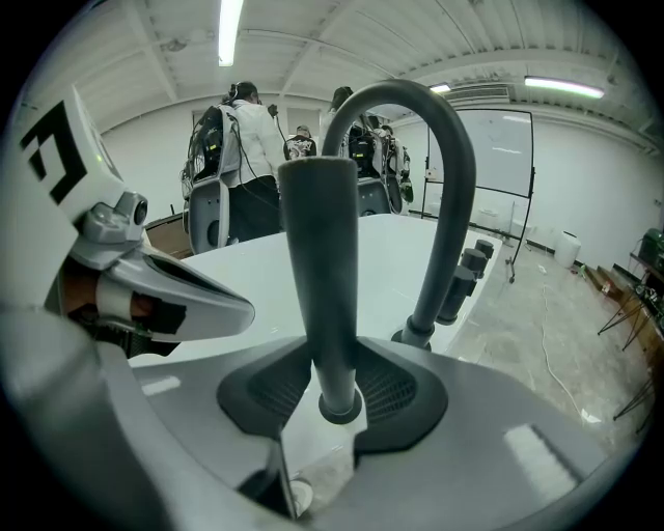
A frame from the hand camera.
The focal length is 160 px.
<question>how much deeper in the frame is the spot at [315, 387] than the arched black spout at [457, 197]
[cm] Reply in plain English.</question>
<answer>Roughly 6.0 cm.</answer>
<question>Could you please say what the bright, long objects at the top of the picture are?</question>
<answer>Ceiling lights.</answer>
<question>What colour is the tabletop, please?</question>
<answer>White.</answer>
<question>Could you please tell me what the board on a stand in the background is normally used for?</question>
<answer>It is normally used for writing or drawing on with markers.</answer>
